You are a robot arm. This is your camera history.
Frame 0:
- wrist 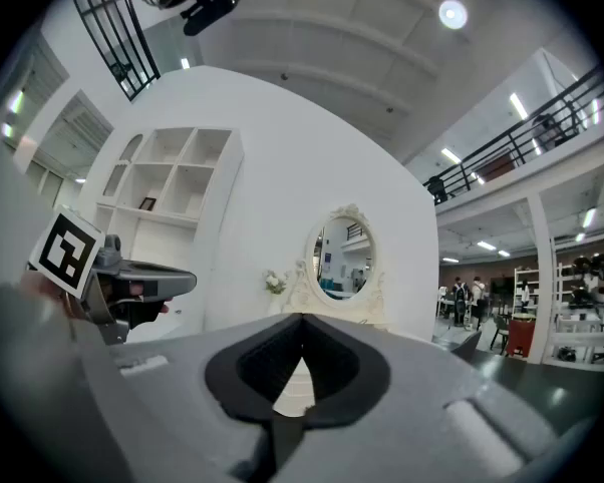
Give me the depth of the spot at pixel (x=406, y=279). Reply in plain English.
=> I'd say 104.0 centimeters.
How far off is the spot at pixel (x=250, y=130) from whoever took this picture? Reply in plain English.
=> 104.4 centimeters.
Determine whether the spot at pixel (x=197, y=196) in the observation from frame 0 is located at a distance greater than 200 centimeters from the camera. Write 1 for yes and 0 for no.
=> 0
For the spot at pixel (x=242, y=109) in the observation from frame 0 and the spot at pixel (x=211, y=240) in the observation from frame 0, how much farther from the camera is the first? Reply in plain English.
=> 26.8 centimeters farther.
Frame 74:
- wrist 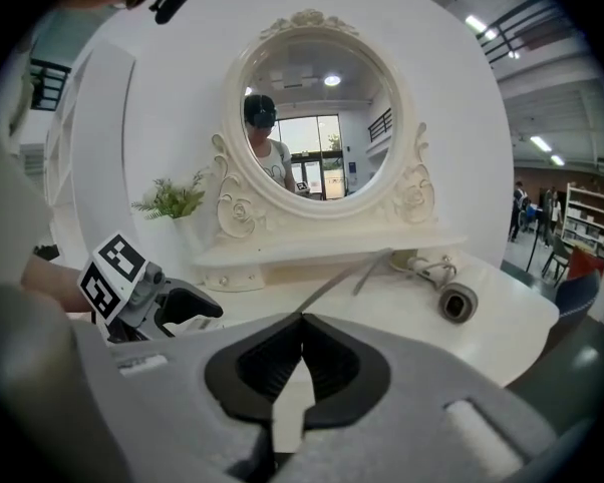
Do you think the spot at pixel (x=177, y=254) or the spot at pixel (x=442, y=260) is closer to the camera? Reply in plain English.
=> The spot at pixel (x=442, y=260) is closest.
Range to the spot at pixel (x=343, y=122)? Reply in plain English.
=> I'd estimate 371.8 centimeters.
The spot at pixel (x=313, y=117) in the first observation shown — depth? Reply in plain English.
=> 120.3 centimeters or so.
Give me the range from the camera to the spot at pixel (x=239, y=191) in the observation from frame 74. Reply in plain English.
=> It's 39.1 centimeters away.
